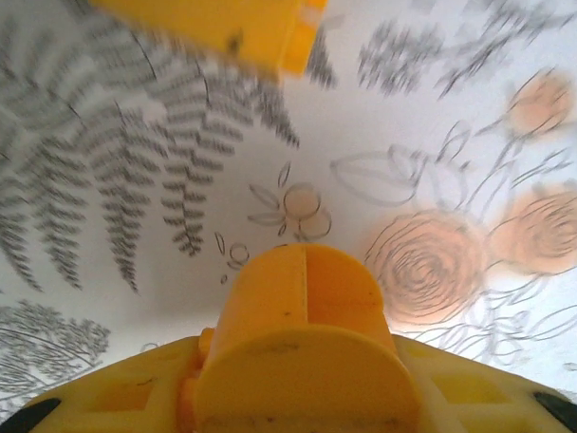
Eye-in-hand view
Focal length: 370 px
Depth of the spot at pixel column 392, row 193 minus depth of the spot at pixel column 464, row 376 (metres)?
The spot at pixel column 392, row 193 sits 0.041 m further back.
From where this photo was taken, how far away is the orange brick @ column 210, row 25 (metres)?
0.070 m or so.
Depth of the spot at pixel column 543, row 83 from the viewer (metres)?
Roughly 0.102 m.
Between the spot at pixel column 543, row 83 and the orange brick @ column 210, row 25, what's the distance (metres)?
Close to 0.092 m.
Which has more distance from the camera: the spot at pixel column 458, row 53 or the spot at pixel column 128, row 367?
My answer is the spot at pixel column 458, row 53.
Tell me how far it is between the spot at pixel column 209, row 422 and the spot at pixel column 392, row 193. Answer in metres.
Straight line: 0.077 m.
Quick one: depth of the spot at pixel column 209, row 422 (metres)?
Close to 0.060 m.
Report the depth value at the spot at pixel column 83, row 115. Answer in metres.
Looks like 0.103 m.
